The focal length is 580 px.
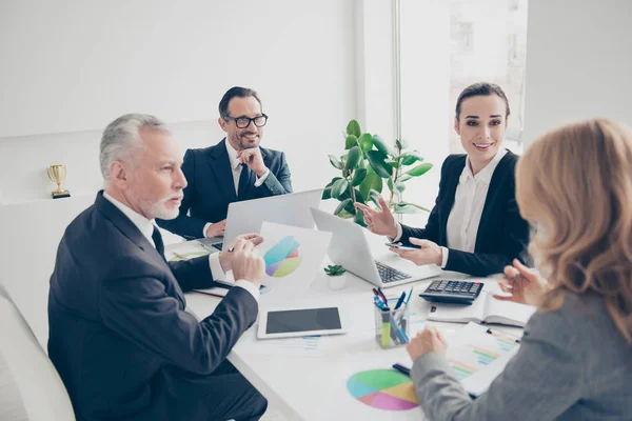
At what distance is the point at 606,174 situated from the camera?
3.28ft

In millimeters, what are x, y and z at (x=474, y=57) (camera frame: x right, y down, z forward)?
(1192, -1152, 4391)

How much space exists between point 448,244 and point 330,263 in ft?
1.82

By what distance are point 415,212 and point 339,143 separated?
3.32ft

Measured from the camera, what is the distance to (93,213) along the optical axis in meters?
1.68

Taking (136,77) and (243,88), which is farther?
(136,77)

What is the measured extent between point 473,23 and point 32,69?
10.0 ft

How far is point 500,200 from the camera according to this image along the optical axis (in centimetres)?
218

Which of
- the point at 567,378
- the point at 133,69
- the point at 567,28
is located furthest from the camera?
the point at 133,69

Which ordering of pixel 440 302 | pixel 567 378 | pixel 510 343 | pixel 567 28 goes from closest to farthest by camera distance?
1. pixel 567 378
2. pixel 510 343
3. pixel 440 302
4. pixel 567 28

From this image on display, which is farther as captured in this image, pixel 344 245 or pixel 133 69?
pixel 133 69

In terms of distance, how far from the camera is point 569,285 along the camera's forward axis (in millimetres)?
1016

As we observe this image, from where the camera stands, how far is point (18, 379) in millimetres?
1399

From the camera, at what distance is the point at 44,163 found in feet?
12.4

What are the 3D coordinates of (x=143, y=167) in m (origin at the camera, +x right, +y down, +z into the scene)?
(-0.51, -0.13, 1.73)

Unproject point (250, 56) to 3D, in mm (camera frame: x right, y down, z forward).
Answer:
(-480, -1126, 4262)

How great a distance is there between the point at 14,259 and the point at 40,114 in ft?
2.98

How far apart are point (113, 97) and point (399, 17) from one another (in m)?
2.37

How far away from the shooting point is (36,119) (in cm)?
360

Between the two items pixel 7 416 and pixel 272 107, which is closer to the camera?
pixel 7 416

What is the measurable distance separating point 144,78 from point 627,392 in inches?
139

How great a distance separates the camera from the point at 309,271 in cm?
193

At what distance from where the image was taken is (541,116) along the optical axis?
315 centimetres
